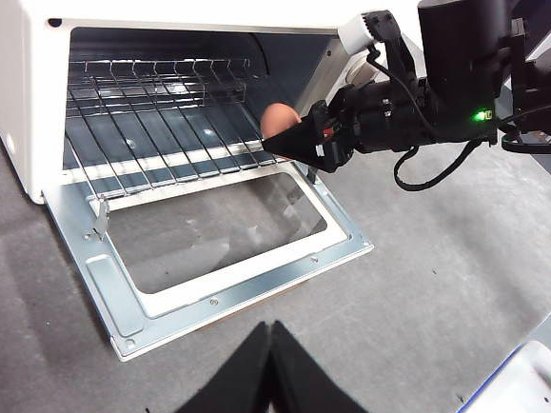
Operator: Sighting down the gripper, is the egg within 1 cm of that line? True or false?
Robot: False
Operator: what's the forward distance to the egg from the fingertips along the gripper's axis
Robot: 35.7 cm
